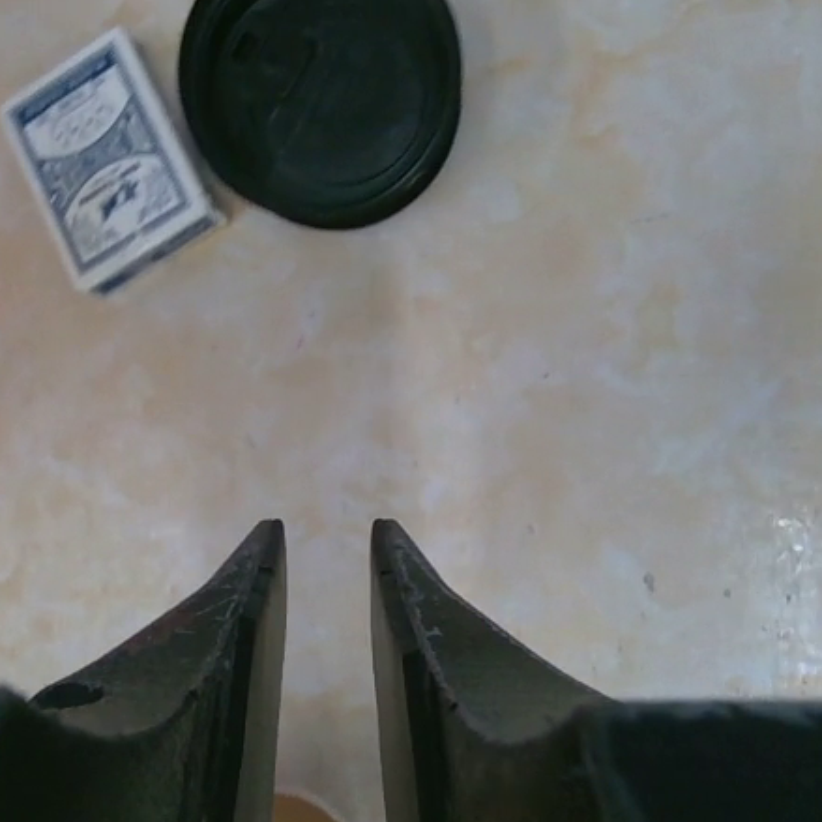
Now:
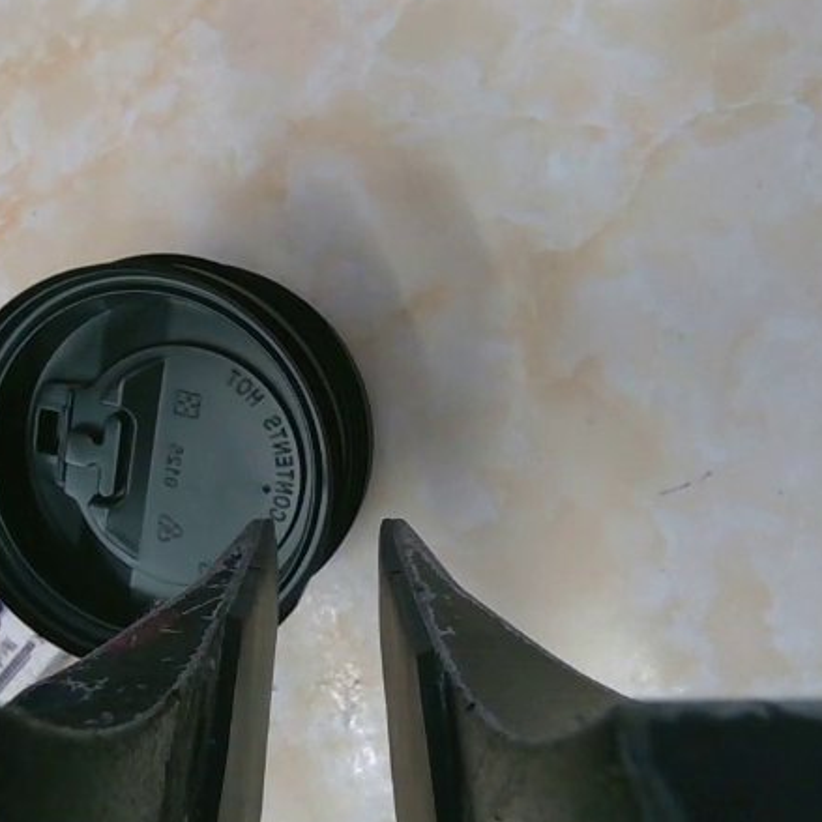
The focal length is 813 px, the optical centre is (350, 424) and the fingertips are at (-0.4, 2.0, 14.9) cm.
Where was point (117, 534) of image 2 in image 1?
[272, 131]
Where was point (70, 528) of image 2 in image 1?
[233, 122]
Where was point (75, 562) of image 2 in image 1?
[232, 147]
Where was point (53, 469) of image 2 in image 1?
[237, 76]
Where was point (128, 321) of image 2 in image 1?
out of view
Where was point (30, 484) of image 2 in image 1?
[215, 83]
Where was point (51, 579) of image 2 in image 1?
[208, 155]
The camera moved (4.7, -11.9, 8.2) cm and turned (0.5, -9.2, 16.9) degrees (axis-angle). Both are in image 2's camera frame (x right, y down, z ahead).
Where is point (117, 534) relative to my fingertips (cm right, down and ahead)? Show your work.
Same point in image 1: (272, 131)
Lens distortion: small
With the camera's turn undone = (272, 131) rotated by (-0.5, 9.2, -16.9) degrees = (321, 158)
Disparity in y = 158 − 534 = -376 px
Pixels from centre = 158 − 424 = -266 px
Depth = (focal length × move down − pixels from centre × move ahead) / disparity = (813 × (-11.9) − (-266) × 8.2) / (-376) = (-9674.7 − (-2181.2)) / (-376) = -7493.5 / (-376) = 19.9 cm
Right of the camera = (x − centre x) × depth / focal length = (117 − 350) × 19.9 / 813 = -5.7 cm
Down from the camera = (y − centre y) × depth / focal length = (534 − 424) × 19.9 / 813 = 2.7 cm
Offset = (right, down, depth) − fingertips = (-5.7, 2.7, 19.9) − (-0.4, 2.0, 14.9) = (-5.3, 0.7, 5.0) cm
Would the fingertips close on that exact spot? no
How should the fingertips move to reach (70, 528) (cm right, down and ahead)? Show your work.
Same point in image 1: (233, 122)
Lens distortion: small
With the camera's turn undone = (233, 122) rotated by (-0.5, 9.2, -16.9) degrees = (283, 163)
Disparity in y = 163 − 528 = -365 px
Pixels from centre = 163 − 424 = -261 px
Depth = (focal length × move down − pixels from centre × move ahead) / disparity = (813 × (-11.9) − (-261) × 8.2) / (-365) = (-9674.7 − (-2140.2)) / (-365) = -7534.5 / (-365) = 20.6 cm
Right of the camera = (x − centre x) × depth / focal length = (70 − 350) × 20.6 / 813 = -7.1 cm
Down from the camera = (y − centre y) × depth / focal length = (528 − 424) × 20.6 / 813 = 2.6 cm
Offset = (right, down, depth) − fingertips = (-7.1, 2.6, 20.6) − (-0.4, 2.0, 14.9) = (-6.7, 0.6, 5.7) cm
Would the fingertips close on that exact spot? no
